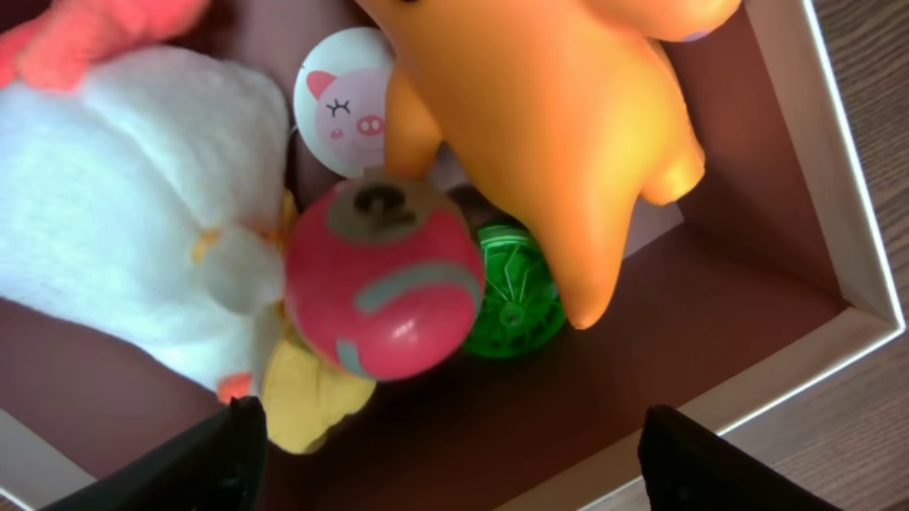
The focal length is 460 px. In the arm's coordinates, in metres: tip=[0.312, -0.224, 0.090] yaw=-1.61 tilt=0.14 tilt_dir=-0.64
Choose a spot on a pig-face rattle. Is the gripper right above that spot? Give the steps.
Pig-face rattle: at (387, 283)
Spot straight below the gripper: (445, 351)
Gap right in the picture ≈ -0.015 m
Gap up in the picture ≈ 0.019 m
Picture right, in the arm's axes = (cos(yaw), sin(yaw)) = (cos(-1.61), sin(-1.61)) = (-0.039, -0.999)
Picture up, in the arm's axes = (-sin(yaw), cos(yaw)) = (0.999, -0.039)
Move = gap right × picture right + gap up × picture up = -0.015 × (-0.039, -0.999) + 0.019 × (0.999, -0.039) = (0.020, 0.014) m
Goal = tip + move = (0.312, -0.224) + (0.020, 0.014) = (0.332, -0.210) m
Distance to move = √(0.020² + 0.014²) = 0.024 m
Lined up (within 0.02 m)? 0.024 ≥ 0.02, so no
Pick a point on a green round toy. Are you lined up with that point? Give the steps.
Green round toy: at (521, 314)
Spot straight below the gripper: (445, 351)
Gap right in the picture ≈ 0.031 m
Gap up in the picture ≈ -0.013 m (as if seen from straight overhead; perspective puts the point's pixel above the landing spot)
Picture right, in the arm's axes = (cos(yaw), sin(yaw)) = (cos(-1.61), sin(-1.61)) = (-0.039, -0.999)
Picture up, in the arm's axes = (-sin(yaw), cos(yaw)) = (0.999, -0.039)
Move = gap right × picture right + gap up × picture up = 0.031 × (-0.039, -0.999) + (-0.013) × (0.999, -0.039) = (-0.014, -0.030) m
Goal = tip + move = (0.312, -0.224) + (-0.014, -0.030) = (0.298, -0.254) m
Distance to move = √((-0.014)² + (-0.030)²) = 0.033 m
Lined up (within 0.02 m)? 0.033 ≥ 0.02, so no
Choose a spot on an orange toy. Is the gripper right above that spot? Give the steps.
Orange toy: at (531, 83)
Spot straight below the gripper: (445, 351)
Gap right in the picture ≈ 0.020 m
Gap up in the picture ≈ 0.066 m
Picture right, in the arm's axes = (cos(yaw), sin(yaw)) = (cos(-1.61), sin(-1.61)) = (-0.039, -0.999)
Picture up, in the arm's axes = (-sin(yaw), cos(yaw)) = (0.999, -0.039)
Move = gap right × picture right + gap up × picture up = 0.020 × (-0.039, -0.999) + 0.066 × (0.999, -0.039) = (0.065, -0.023) m
Goal = tip + move = (0.312, -0.224) + (0.065, -0.023) = (0.377, -0.247) m
Distance to move = √(0.065² + (-0.023)²) = 0.069 m
Lined up (within 0.02 m)? 0.069 ≥ 0.02, so no
